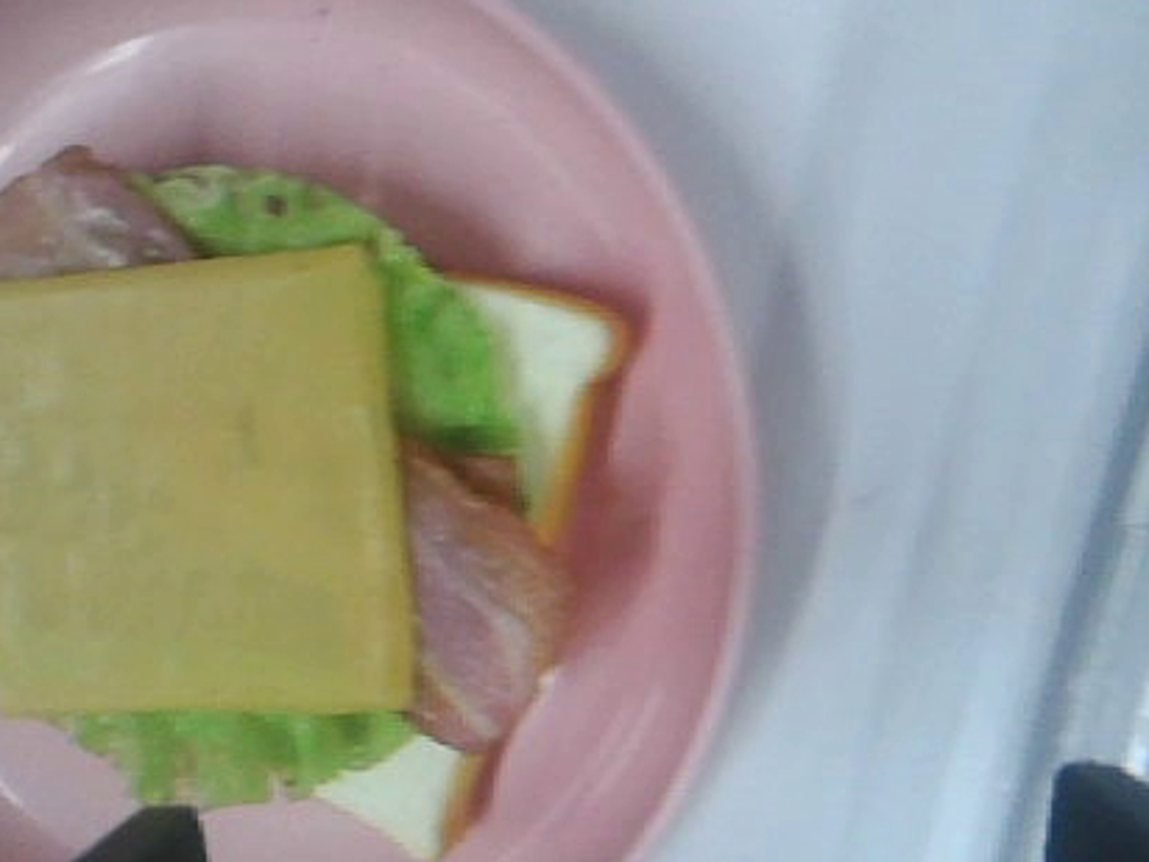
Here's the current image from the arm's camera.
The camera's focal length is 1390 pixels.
Suppose the image is mirrored across its horizontal midline. Is the plate seen at (163, 37) then right or left of centre?
left
Could the gripper sweep through the whole left half of the photo and hit the part of the plate seen at (163, 37)?
yes
